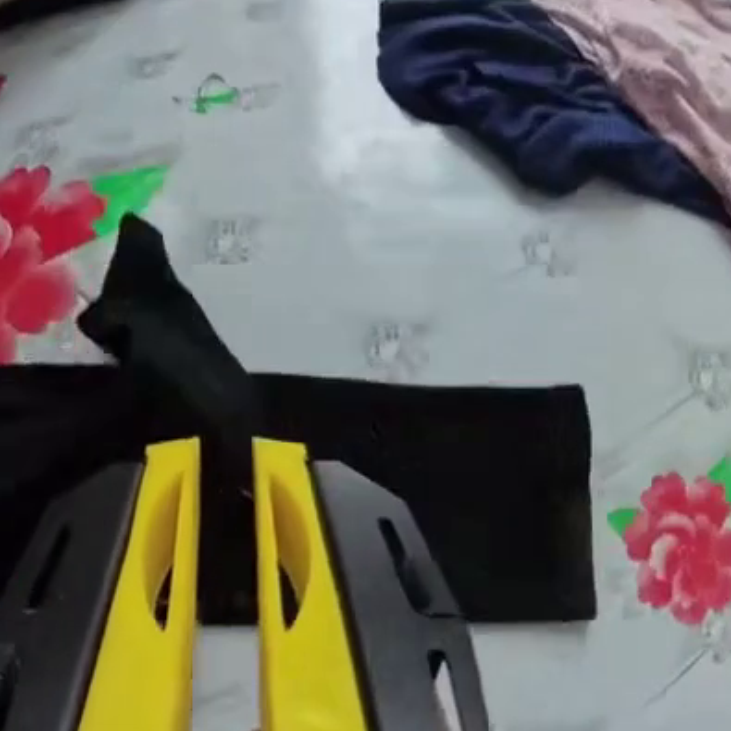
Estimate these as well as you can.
**Camera distance of pixel (287, 391)? A rough figure will do.**
Approx. 0.29 m.

**How far away does pixel (191, 191) sit from the point where this was shot? A rough figure will do.**
Approx. 0.35 m.

**What depth does the camera see pixel (559, 502) at? A rough figure will do.**
Approx. 0.27 m.

**what is distance of pixel (582, 226) to the camera
A rough figure will do.**
Approx. 0.35 m.

